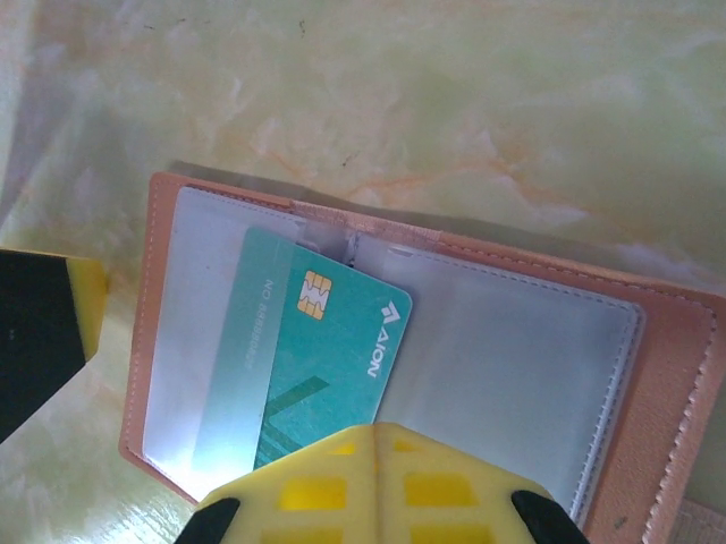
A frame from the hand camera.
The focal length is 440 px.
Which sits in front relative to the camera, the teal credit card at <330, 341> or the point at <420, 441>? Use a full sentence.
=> Between the point at <420, 441> and the teal credit card at <330, 341>, the nearer to the camera turns out to be the point at <420, 441>.
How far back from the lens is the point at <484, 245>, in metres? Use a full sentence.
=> In this image, the depth of the point at <484, 245> is roughly 0.102 metres.
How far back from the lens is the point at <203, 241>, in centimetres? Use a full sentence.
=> The point at <203, 241> has a depth from the camera of 13.9 centimetres.
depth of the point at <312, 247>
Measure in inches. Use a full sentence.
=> Relative to the camera, the point at <312, 247> sits at a depth of 4.7 inches.
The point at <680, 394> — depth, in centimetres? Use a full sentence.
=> The range from the camera to the point at <680, 394> is 8.6 centimetres.
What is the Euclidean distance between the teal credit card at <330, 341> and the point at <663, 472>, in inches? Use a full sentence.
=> A straight line from the teal credit card at <330, 341> to the point at <663, 472> would be 3.1 inches long.
